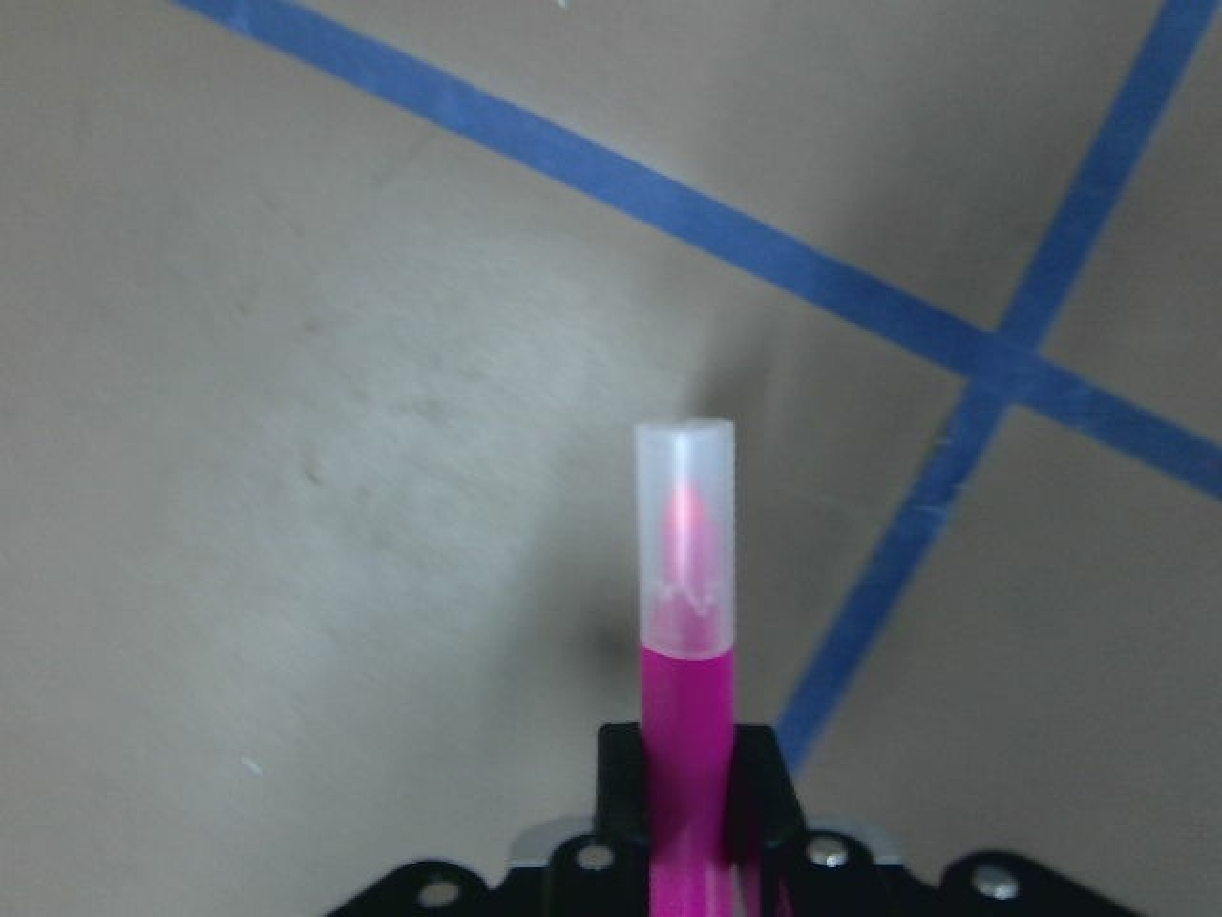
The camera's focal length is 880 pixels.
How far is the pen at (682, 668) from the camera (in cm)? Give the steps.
Real size ~ 1.4 cm
Edge pixels: (643, 669), (732, 668)
Apparent size = sqrt((732 - 643)**2 + (669 - 668)**2) = 89 px
Depth = focal length * real size / apparent size = 880 * 1.4 / 89 = 13.8 cm
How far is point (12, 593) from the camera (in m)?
0.198
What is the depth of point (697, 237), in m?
0.180
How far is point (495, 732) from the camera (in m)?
0.199
